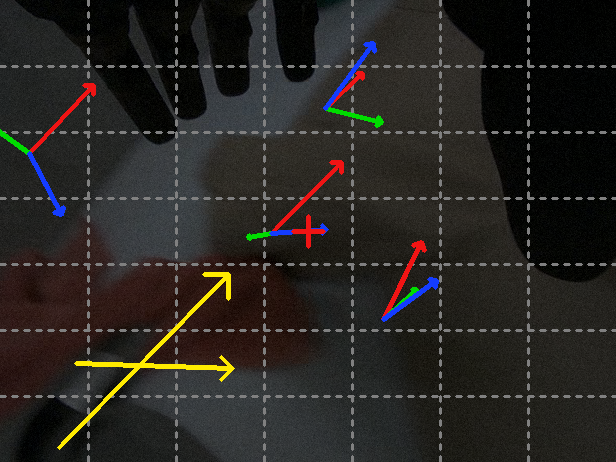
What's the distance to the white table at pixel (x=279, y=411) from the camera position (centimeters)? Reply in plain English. Around 25.4 centimeters.
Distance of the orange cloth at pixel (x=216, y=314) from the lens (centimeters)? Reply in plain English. About 30.4 centimeters from the camera.
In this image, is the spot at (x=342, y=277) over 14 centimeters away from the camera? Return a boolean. True
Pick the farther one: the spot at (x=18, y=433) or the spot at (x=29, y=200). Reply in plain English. Probably the spot at (x=29, y=200).
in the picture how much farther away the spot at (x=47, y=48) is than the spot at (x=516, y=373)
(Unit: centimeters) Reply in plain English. The spot at (x=47, y=48) sits 38.8 centimeters further back.
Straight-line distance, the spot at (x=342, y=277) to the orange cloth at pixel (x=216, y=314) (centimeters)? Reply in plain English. Roughly 9.8 centimeters in a straight line.
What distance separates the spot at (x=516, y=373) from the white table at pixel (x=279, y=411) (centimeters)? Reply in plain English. Around 14.0 centimeters.
